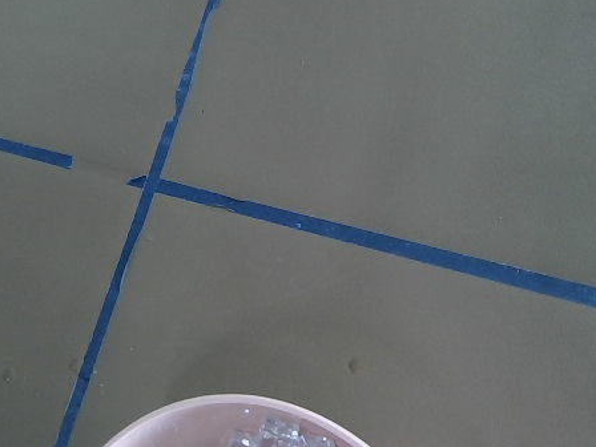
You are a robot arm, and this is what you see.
Range to the surface at <401, 125>?

0.377 metres

How far does the surface at <395, 36> lie from the point of view of this shot?

0.391 metres

depth of the surface at <326, 401>

0.355 metres

